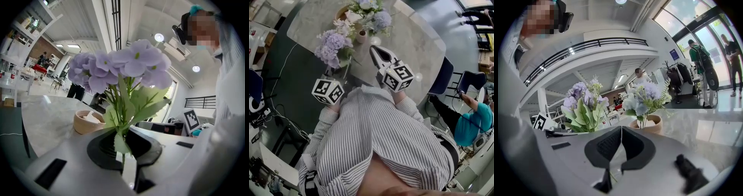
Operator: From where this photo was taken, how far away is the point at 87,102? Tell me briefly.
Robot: The camera is separated from the point at 87,102 by 2.96 m.
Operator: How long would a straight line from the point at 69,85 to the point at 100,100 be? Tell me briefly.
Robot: The distance of the point at 69,85 from the point at 100,100 is about 3.68 m.
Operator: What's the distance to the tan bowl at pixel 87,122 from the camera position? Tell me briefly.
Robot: The tan bowl at pixel 87,122 is at a depth of 0.27 m.
